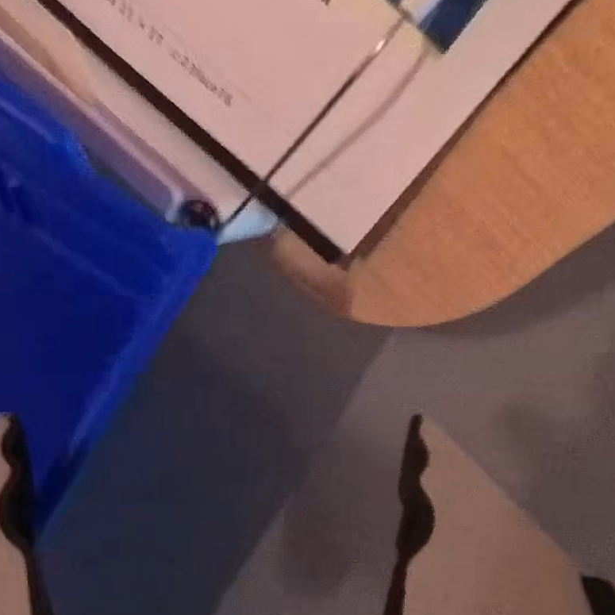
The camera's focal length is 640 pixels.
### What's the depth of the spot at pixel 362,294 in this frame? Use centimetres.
It's about 20.5cm away.

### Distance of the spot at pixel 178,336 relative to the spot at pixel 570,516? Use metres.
Looks like 0.169m.

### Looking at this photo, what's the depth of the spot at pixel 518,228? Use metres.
The depth is 0.178m.

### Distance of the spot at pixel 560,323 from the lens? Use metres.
Estimated at 0.274m.

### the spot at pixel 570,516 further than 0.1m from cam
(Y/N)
Y

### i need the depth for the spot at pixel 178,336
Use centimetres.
Looks like 23.0cm.

